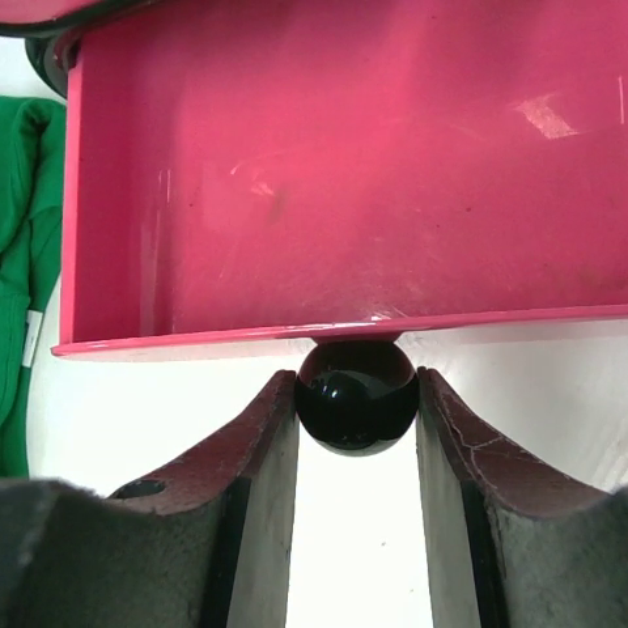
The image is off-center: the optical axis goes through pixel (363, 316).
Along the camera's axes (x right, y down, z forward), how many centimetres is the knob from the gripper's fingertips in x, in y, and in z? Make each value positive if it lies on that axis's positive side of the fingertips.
0.0, 0.0, -1.9
